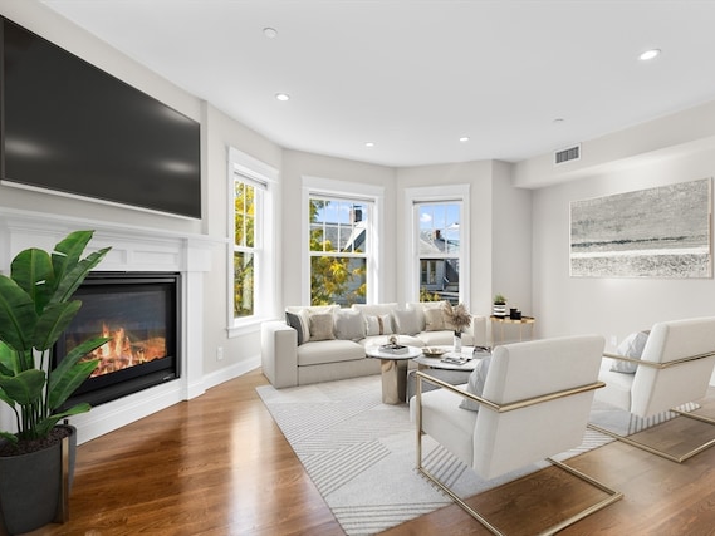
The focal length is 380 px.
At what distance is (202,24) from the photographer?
105 inches

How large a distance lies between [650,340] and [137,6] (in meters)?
4.11

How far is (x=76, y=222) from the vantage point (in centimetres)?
265

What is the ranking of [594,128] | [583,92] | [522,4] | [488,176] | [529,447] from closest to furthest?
[529,447] → [522,4] → [583,92] → [594,128] → [488,176]

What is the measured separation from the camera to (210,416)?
335 centimetres

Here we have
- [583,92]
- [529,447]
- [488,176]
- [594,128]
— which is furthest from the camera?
[488,176]

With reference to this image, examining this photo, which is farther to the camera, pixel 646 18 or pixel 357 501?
pixel 646 18

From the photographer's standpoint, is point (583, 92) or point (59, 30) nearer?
point (59, 30)

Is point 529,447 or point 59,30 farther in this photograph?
point 59,30

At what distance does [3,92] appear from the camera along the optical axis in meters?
2.29

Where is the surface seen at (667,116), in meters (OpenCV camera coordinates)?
(3.31, -1.62, 3.97)

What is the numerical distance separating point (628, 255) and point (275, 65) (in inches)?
183

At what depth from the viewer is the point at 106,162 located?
2929 mm

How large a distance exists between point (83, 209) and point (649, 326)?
5976 mm

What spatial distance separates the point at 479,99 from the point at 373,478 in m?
3.46

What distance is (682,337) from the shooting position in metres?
2.56

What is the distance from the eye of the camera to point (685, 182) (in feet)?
13.8

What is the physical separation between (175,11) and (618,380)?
13.2 feet

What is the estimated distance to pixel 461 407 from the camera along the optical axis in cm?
212

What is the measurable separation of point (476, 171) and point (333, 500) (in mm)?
5073

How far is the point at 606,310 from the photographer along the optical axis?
504 centimetres

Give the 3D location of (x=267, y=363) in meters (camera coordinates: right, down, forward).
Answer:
(-1.02, 1.08, 4.34)

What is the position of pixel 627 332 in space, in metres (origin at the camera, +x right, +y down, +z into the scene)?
(3.46, 0.82, 4.77)
